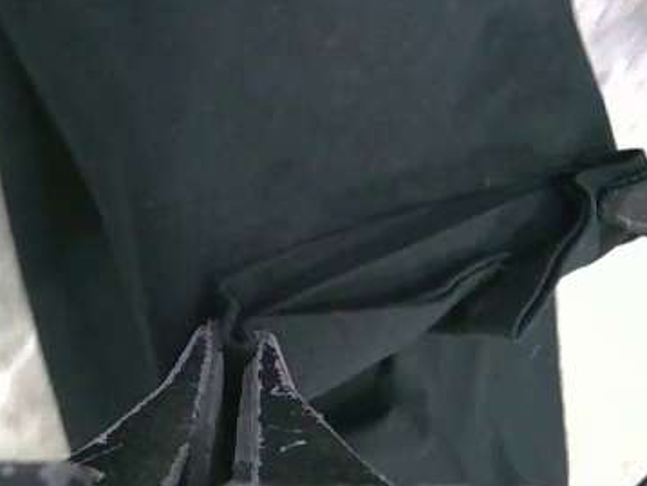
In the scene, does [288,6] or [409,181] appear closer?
[288,6]

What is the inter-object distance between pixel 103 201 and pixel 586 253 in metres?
0.180

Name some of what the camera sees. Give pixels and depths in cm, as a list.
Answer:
- cloth (290,114): 24.1 cm

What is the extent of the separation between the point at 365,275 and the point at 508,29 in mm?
152

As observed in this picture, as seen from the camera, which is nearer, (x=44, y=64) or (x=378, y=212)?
(x=44, y=64)

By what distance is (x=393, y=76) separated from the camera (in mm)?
270

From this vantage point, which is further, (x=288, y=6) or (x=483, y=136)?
(x=483, y=136)

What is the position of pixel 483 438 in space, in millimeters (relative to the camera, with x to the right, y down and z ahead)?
(81, 99, 364)

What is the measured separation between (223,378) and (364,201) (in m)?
0.153

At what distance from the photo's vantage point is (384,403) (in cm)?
30.6

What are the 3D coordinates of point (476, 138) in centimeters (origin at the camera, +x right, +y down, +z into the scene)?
(6.2, -4.3, 29.8)

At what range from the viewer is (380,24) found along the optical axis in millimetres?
264

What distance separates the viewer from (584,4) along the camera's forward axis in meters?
0.354

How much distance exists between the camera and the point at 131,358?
218 mm

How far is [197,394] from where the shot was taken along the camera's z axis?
104 mm

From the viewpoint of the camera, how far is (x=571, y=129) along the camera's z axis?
330 mm

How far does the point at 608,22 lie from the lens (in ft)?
1.212

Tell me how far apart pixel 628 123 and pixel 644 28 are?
5.1 centimetres
